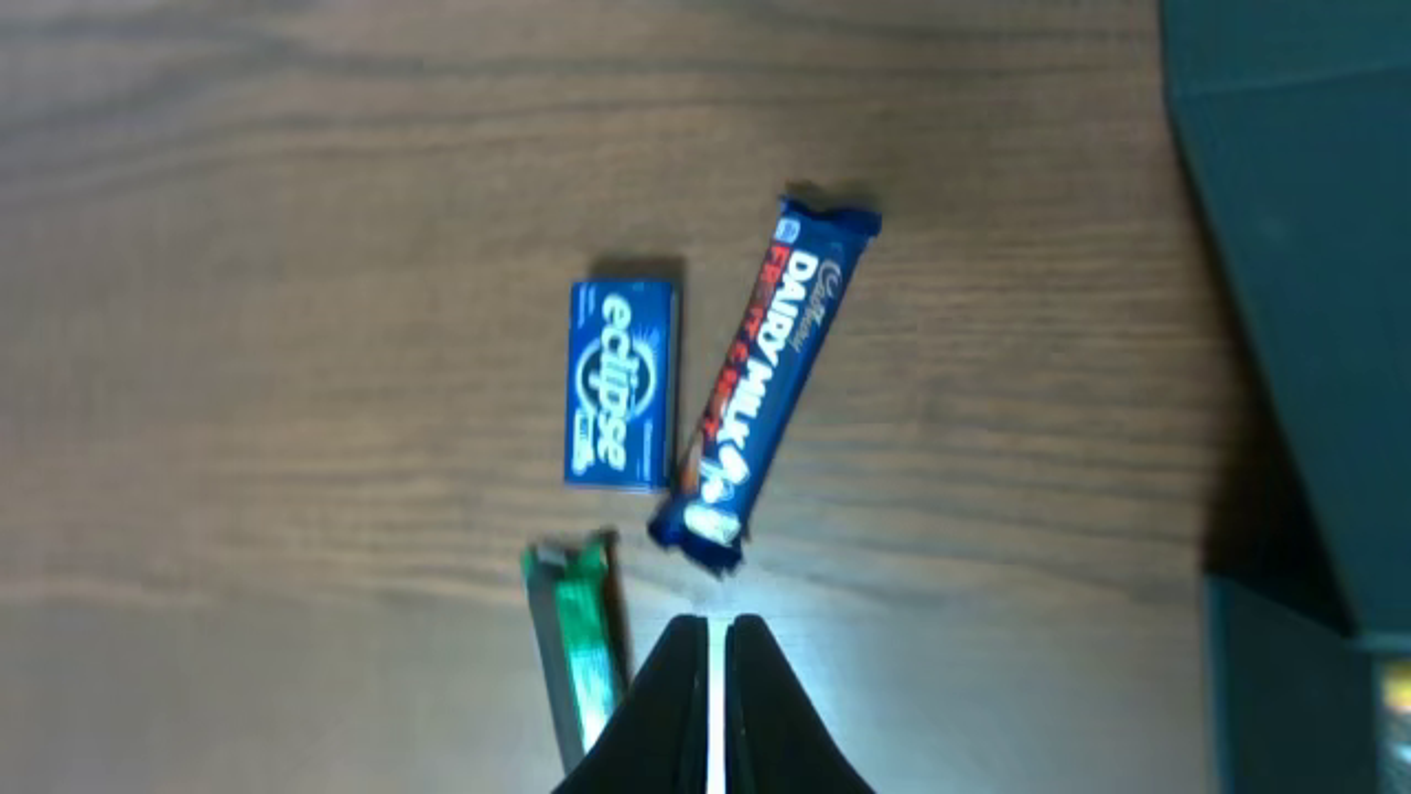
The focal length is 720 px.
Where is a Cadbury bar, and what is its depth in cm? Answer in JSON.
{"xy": [821, 239], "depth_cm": 25.2}
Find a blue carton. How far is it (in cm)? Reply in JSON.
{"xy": [620, 431], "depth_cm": 26.2}
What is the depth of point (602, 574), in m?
0.284
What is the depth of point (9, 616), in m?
0.347
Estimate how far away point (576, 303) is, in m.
0.265
